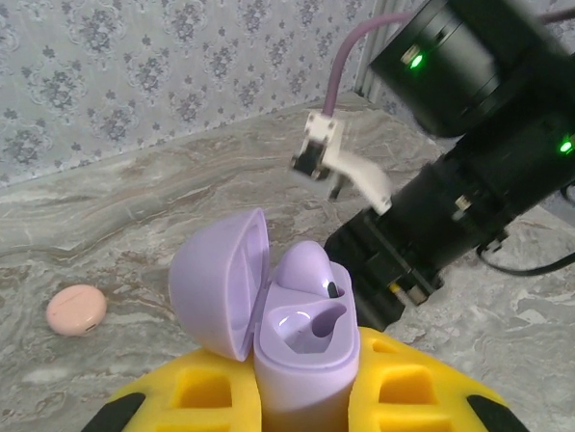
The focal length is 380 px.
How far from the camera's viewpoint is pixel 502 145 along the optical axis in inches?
7.64

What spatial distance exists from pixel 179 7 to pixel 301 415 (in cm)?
55.7

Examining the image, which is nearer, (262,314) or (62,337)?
(262,314)

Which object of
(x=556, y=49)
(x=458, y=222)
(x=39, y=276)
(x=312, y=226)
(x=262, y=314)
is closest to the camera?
(x=262, y=314)

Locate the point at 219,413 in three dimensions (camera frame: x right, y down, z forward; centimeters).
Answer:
(-1.0, 3.0, 5.8)

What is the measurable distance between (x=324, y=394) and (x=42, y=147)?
0.555 meters

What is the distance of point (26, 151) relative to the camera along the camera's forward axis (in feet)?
1.599

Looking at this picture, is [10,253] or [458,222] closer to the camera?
[458,222]

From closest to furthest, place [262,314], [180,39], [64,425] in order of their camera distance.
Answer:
[262,314], [64,425], [180,39]

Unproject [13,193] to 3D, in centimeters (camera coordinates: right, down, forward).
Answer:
(-33.7, -2.8, 46.9)

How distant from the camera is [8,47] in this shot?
16.30 inches

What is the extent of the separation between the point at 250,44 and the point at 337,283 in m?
0.601

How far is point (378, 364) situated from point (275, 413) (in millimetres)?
21

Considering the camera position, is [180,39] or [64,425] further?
[180,39]

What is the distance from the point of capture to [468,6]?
168 millimetres

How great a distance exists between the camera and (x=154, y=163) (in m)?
0.546

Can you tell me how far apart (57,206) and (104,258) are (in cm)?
10.9

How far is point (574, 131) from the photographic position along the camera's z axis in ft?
0.582

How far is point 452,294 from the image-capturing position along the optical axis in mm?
443

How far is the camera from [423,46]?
0.179m

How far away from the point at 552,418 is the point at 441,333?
12.0 centimetres

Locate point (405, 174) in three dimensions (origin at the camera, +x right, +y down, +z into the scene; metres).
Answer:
(0.192, -0.068, 0.612)

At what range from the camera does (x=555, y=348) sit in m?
0.406
